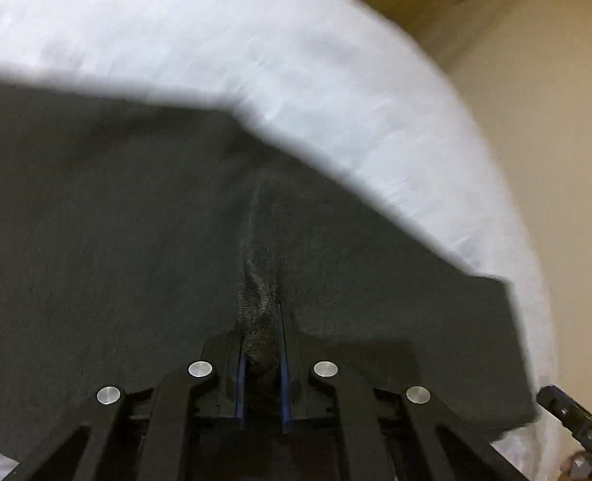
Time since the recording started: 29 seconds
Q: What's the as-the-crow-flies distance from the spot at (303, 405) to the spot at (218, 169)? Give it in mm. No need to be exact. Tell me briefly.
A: That's roughly 139 millimetres.
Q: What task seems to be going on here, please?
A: Handling a garment or cloth, perhaps folding it
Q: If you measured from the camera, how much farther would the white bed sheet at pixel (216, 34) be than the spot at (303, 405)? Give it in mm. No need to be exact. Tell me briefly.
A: Just about 193 millimetres.
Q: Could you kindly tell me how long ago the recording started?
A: The recording started 29 seconds ago.
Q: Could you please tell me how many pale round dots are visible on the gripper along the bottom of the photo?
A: Four
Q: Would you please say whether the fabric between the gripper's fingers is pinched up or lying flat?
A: Pinched up
